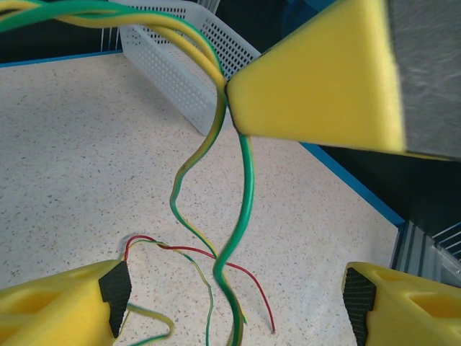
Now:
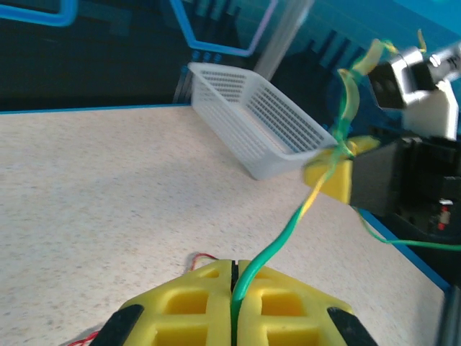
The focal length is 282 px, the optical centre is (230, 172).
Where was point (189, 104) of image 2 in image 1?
[121, 50]
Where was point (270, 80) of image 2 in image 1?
[216, 13]
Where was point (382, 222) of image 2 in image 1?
[343, 165]
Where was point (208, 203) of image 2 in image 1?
[146, 172]
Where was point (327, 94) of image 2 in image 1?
[281, 27]
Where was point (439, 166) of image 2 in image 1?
moved
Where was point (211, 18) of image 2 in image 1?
out of view
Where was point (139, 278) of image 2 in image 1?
hidden
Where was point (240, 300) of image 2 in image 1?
on the gripper
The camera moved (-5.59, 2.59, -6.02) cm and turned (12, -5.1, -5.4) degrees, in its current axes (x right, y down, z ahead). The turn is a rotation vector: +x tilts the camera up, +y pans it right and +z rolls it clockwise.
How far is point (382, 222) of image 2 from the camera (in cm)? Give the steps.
In image 1: (343, 165)
Lens distortion: small
Corrected for the turn = (343, 165) rotated by (-12, 5.1, 5.4) degrees = (373, 238)
Shift in y = 238 - 222 = 16 px
Pixels from centre = 238 - 172 = 66 px
Depth = (focal length * move down - pixels from centre * move ahead) / shift = (282 * 2.59 - 66 * (-6.02)) / 16 = (730.38 - (-397.32)) / 16 = 1127.7 / 16 = 70.5 cm
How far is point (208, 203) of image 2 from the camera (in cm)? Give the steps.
In image 1: (146, 172)
Lens distortion: small
Corrected for the turn = (146, 172) rotated by (-12, 5.1, 5.4) degrees = (169, 224)
Shift in x = 169 - 208 = -39 px
Pixels from centre = 169 - 230 = -61 px
Depth = (focal length * move right - pixels from centre * move ahead) / shift = (282 * (-5.59) - (-61) * (-6.02)) / (-39) = (-1576.38 - 367.22) / (-39) = -1943.6 / (-39) = 49.8 cm
